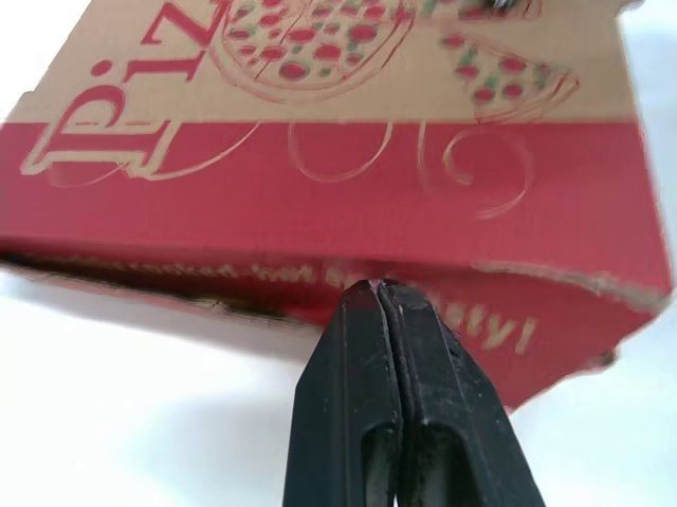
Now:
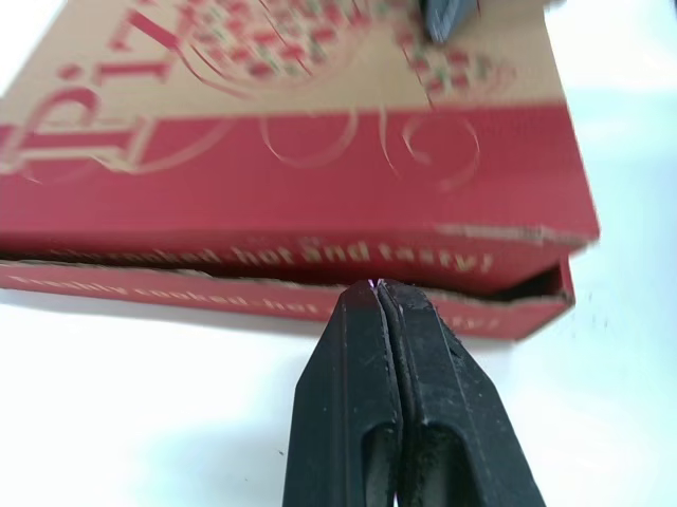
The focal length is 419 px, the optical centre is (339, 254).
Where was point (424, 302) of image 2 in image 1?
on the gripper
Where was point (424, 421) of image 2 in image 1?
on the gripper
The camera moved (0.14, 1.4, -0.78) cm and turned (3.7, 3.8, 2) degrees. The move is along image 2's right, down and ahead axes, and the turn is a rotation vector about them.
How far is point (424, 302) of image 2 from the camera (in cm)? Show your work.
Match in image 1: it moves with the camera, so can't triangulate
Estimated depth: about 7.8 cm
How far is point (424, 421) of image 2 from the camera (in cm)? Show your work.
Match in image 1: it moves with the camera, so can't triangulate
Estimated depth: about 5.6 cm
